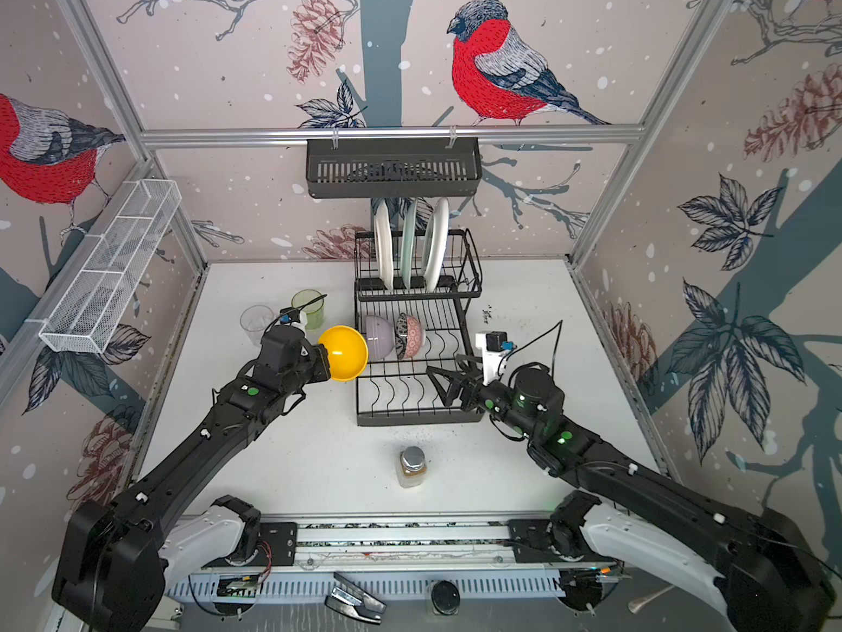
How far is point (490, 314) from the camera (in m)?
1.102
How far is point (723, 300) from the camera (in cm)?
73.4
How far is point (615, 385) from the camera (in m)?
0.967
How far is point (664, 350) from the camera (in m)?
0.895
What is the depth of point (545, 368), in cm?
62.7
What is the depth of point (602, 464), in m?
0.551
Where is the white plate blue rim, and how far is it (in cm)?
(436, 249), 77.0 cm
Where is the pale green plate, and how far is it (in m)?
(409, 232), 0.777 m
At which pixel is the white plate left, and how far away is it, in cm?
(382, 234), 78.1 cm
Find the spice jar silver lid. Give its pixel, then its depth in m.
(412, 469), 0.734 m
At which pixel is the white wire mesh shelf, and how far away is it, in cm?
(131, 230), 86.9 cm
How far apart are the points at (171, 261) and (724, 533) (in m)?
1.239
